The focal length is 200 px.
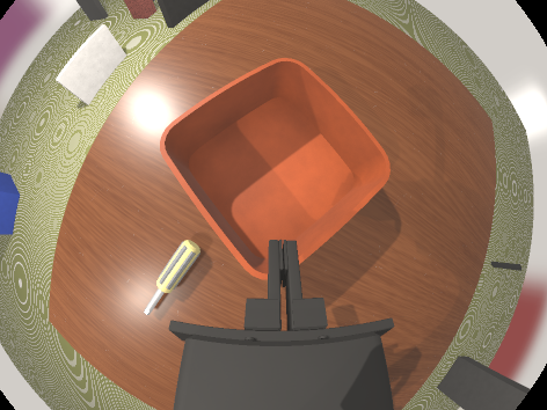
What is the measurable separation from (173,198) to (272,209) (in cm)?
13.1

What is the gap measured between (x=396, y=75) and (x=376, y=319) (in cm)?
44.9

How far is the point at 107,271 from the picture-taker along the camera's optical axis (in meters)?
0.219

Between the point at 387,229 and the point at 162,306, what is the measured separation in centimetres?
33.9

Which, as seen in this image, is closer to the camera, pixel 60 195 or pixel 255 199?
pixel 255 199

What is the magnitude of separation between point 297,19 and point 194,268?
0.494 m

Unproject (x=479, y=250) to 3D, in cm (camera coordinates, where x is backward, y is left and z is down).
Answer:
(-28.4, -48.1, 10.5)

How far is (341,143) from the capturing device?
0.777 ft

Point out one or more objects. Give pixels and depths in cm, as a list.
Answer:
- screwdriver (174,271): 20.9 cm
- bin (275,161): 25.2 cm

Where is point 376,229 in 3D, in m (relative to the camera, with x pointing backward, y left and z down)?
(-0.260, -0.147, 0.035)

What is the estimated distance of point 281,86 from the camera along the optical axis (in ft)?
0.771

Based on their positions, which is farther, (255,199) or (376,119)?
(376,119)

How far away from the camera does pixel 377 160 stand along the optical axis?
198mm

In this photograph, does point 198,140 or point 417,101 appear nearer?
point 198,140

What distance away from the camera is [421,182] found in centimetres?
27.6

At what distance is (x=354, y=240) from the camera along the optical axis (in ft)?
0.840

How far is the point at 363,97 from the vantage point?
10.99 inches

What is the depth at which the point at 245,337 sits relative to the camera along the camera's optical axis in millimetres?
77
